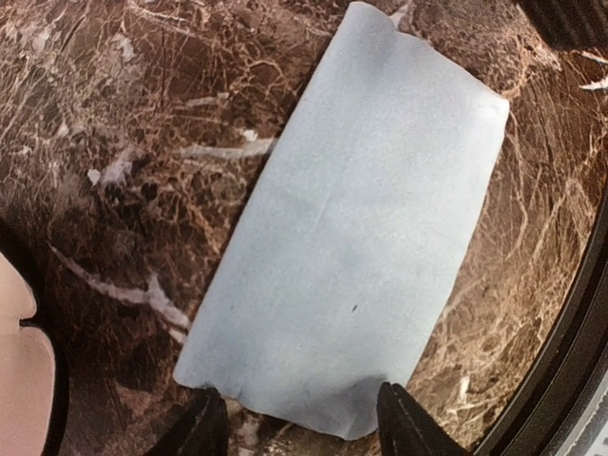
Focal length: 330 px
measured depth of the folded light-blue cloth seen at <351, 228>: 9.6 centimeters
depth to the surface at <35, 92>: 9.4 centimeters
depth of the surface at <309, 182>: 9.6 centimeters
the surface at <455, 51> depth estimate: 9.8 centimeters
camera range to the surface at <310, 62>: 9.7 centimeters
